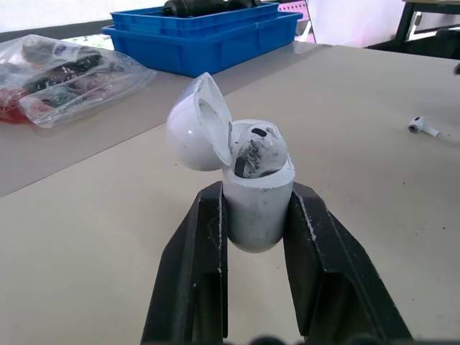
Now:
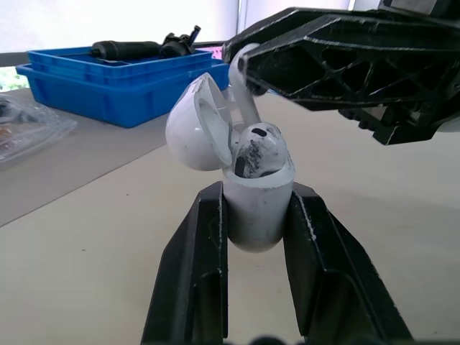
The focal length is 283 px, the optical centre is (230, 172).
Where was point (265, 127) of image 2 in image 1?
on the gripper
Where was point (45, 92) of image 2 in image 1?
[126, 49]
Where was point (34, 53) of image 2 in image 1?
[116, 14]
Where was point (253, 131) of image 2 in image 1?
on the gripper
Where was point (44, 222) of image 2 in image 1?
[140, 144]
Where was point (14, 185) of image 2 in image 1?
[113, 120]
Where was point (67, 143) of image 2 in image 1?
[149, 90]
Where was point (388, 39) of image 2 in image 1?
out of view
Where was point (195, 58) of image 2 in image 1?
[261, 10]
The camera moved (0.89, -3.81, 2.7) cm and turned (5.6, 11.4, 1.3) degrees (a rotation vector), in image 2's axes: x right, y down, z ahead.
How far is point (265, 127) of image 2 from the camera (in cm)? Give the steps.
Match in image 1: it moves with the camera, so can't triangulate
Depth by eye: about 7.4 cm
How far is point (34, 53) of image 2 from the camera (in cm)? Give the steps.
Match in image 1: (116, 14)
Lens distortion: too large to triangulate
Depth by eye: about 41.9 cm
